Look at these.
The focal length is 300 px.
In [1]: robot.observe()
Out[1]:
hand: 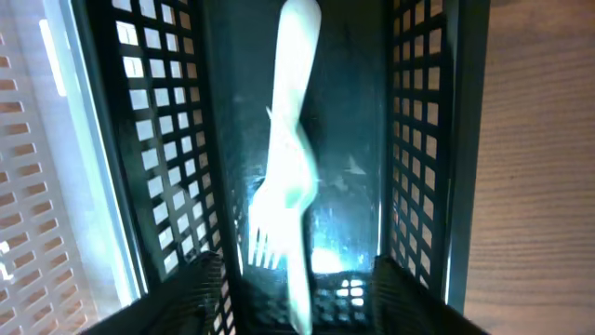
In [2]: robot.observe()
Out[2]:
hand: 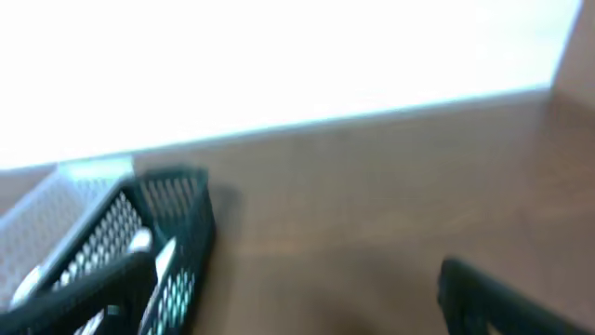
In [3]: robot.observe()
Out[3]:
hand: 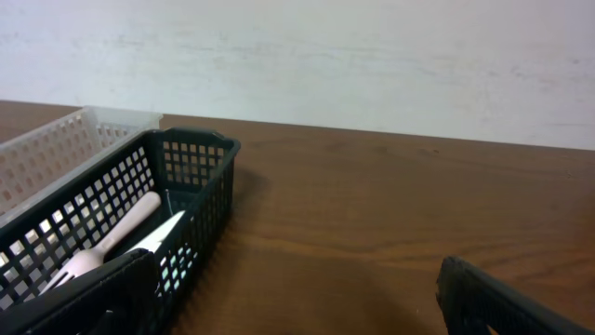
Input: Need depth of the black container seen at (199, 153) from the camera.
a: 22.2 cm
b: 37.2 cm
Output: b
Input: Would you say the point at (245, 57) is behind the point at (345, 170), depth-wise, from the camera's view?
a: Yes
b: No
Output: a
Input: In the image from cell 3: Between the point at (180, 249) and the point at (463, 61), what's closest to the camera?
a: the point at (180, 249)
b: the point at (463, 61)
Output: a
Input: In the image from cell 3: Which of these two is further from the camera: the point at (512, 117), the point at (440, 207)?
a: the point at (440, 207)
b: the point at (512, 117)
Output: b
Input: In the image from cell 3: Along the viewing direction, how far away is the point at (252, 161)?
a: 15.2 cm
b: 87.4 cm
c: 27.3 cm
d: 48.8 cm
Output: d
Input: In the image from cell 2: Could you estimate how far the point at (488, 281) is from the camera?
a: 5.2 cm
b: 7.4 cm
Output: b
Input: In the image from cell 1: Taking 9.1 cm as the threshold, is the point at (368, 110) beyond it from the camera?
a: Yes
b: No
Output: a
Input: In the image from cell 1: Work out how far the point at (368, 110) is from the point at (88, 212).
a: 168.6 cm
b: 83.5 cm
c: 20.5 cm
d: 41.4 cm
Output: c
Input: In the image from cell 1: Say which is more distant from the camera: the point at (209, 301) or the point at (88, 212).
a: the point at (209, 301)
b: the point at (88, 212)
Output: b
